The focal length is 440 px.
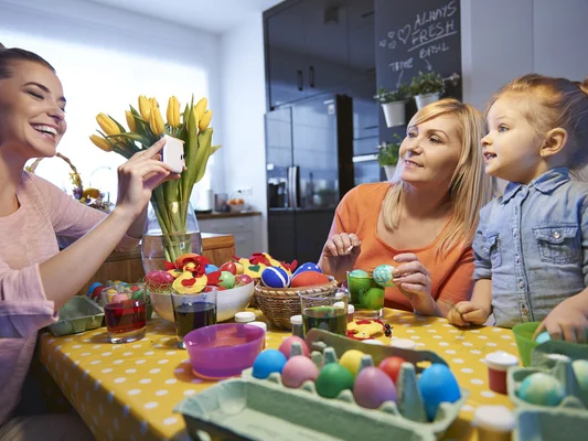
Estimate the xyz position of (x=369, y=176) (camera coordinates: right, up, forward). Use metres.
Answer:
(0.65, 0.38, 3.89)

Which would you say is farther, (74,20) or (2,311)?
(74,20)

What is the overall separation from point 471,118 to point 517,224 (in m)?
0.50

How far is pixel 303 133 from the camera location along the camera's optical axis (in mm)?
4330

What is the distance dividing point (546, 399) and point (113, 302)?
34.0 inches

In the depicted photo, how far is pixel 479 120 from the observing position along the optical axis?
56.0 inches

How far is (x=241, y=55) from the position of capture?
5062 millimetres

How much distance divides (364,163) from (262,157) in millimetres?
1401

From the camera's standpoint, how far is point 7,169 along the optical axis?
1.09 meters

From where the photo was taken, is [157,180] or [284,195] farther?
[284,195]

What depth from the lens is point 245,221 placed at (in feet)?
15.9

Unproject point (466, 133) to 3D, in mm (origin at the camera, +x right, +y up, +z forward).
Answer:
(544, 274, 1413)

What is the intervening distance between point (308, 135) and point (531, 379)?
3875mm

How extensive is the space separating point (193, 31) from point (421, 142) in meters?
4.38

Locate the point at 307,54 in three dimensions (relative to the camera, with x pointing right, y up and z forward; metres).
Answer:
(0.13, 1.64, 4.38)

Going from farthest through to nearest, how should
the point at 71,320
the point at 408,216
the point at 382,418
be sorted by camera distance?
the point at 408,216 → the point at 71,320 → the point at 382,418

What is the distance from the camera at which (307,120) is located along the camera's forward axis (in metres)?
4.30

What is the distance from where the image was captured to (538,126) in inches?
41.3

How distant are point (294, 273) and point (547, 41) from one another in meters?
2.20

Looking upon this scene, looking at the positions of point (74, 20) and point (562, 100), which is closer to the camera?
point (562, 100)

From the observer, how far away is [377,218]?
5.20ft

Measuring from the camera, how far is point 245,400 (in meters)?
0.62

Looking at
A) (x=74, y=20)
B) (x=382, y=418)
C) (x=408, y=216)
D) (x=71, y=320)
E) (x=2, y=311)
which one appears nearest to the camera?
(x=382, y=418)
